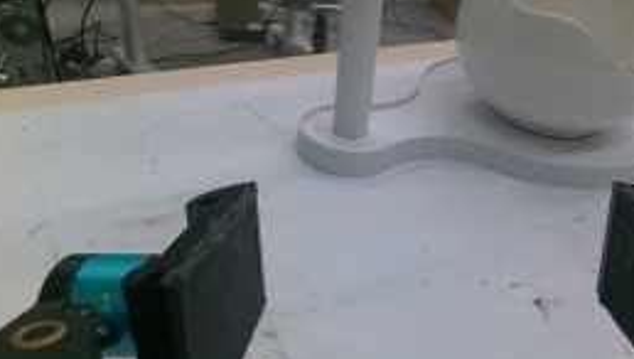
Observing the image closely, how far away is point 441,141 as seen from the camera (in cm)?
31.0

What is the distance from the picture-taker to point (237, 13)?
224.2 cm

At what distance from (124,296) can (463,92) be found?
32.5 cm

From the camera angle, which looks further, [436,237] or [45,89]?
[45,89]

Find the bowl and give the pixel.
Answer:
(566,40)

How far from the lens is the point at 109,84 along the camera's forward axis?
0.368m

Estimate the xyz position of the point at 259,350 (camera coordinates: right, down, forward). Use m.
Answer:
(-0.021, 0.063, 0.196)

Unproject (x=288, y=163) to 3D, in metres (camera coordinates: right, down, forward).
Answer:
(-0.015, -0.008, 0.302)

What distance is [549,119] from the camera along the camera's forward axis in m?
0.297

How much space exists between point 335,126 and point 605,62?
0.147 metres

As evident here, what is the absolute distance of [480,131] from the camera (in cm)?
31.8

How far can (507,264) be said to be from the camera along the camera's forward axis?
0.240m

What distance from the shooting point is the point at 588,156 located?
1.001 feet

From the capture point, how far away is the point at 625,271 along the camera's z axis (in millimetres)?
92

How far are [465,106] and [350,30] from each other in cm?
11.0

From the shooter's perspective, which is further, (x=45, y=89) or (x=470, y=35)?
(x=45, y=89)

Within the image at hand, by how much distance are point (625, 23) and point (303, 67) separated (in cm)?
22.6

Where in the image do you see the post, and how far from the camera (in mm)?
(362,30), 272 mm

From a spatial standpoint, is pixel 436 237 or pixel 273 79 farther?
pixel 273 79
